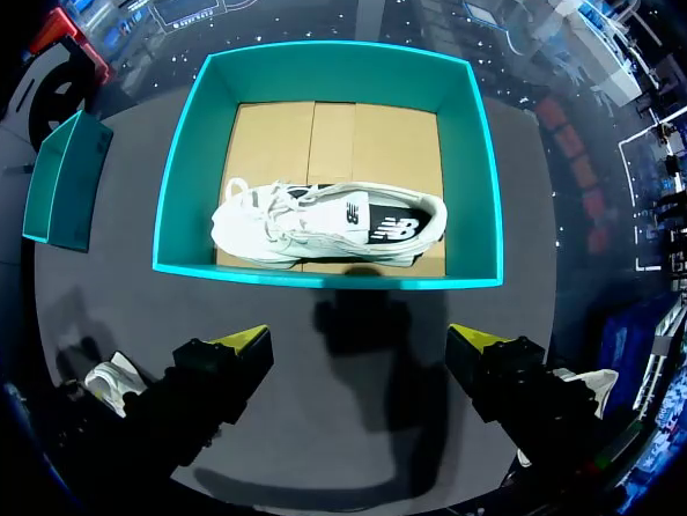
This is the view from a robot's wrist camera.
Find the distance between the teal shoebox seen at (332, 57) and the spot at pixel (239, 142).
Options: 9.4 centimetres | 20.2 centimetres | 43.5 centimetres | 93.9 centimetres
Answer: 20.2 centimetres
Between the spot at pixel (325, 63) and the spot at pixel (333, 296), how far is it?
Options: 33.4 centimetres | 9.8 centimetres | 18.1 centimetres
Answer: 33.4 centimetres
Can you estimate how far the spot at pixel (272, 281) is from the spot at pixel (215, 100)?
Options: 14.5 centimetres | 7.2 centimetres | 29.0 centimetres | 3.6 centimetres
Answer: 29.0 centimetres
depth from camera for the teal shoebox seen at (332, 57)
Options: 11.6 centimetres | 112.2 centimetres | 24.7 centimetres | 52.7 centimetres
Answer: 24.7 centimetres
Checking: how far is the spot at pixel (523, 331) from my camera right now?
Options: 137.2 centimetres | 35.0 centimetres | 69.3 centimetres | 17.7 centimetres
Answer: 35.0 centimetres
